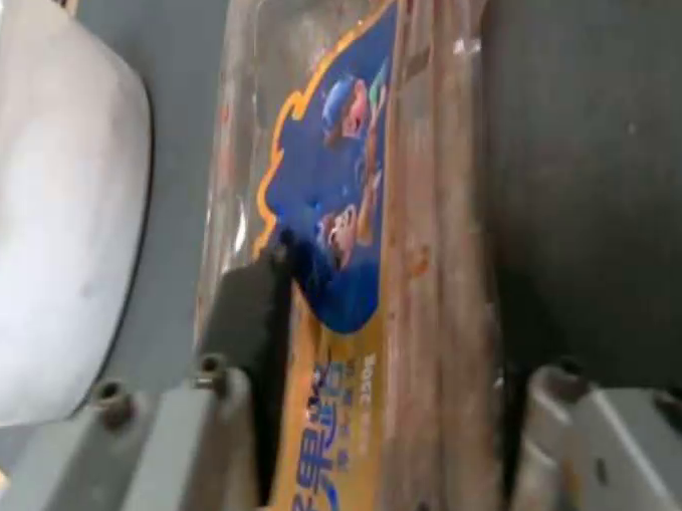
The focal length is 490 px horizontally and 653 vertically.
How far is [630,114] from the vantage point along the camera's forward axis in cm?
10.6

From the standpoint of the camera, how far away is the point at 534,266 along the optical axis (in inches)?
4.44

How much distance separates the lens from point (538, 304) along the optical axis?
0.109m

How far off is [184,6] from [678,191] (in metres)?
0.267

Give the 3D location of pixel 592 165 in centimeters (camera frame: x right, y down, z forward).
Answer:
(5.6, -1.5, 10.9)

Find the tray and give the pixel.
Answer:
(414,214)

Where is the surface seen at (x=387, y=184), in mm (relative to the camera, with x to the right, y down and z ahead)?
(11, -13, 118)

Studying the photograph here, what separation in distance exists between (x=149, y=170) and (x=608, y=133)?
240mm

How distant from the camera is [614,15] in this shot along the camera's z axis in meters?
0.112

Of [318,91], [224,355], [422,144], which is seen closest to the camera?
[224,355]

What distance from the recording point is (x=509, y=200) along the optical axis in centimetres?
12.1

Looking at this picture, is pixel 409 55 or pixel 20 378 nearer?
pixel 409 55

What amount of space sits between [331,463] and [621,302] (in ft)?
0.221

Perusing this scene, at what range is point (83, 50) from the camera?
0.894 ft

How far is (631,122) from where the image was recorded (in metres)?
0.105

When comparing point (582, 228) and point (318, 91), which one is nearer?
point (582, 228)

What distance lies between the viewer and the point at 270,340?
0.096m
